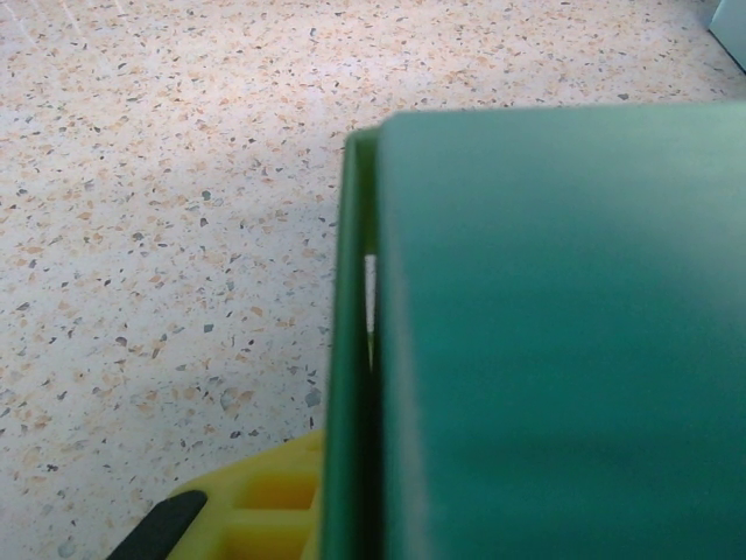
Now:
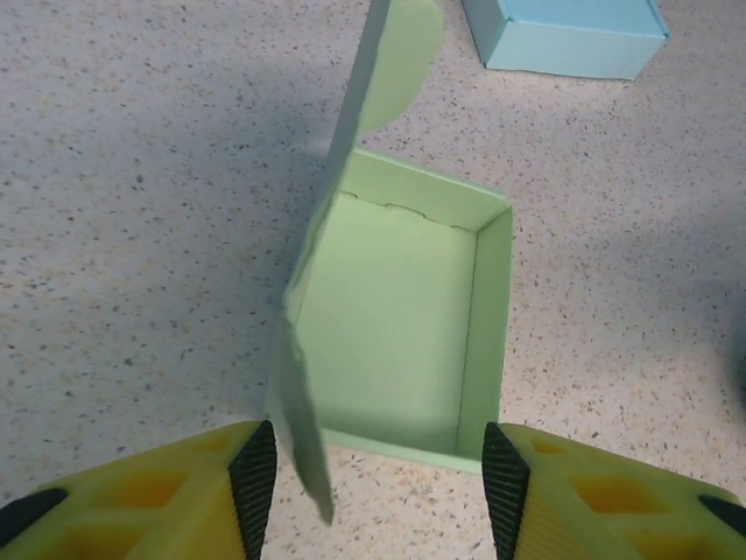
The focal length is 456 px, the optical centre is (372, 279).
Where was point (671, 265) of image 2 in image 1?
out of view
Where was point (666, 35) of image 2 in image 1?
out of view
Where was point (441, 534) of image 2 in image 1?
out of view
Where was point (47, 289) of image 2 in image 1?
out of view
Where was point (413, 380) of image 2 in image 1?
out of view
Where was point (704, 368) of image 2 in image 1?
out of view
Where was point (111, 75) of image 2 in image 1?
[43, 383]
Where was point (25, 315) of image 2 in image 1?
out of view
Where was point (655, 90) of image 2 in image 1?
out of view
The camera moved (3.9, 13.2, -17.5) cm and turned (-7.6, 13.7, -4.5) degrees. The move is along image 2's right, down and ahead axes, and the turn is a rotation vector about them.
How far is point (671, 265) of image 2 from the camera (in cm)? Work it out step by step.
In image 1: out of view, so can't triangulate
Depth by eye ~ 32.9 cm
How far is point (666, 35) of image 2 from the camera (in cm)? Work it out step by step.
In image 1: out of view, so can't triangulate
Depth by eye ~ 36.6 cm
